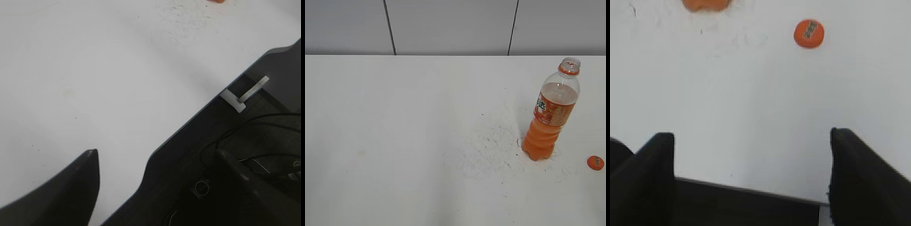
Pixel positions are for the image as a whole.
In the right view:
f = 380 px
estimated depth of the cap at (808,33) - 36.4 centimeters
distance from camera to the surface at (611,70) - 35.6 centimeters
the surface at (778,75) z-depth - 35.7 centimeters
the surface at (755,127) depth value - 33.8 centimeters
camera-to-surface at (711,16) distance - 38.1 centimeters
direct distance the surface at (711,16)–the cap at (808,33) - 9.9 centimeters
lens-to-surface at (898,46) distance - 37.2 centimeters
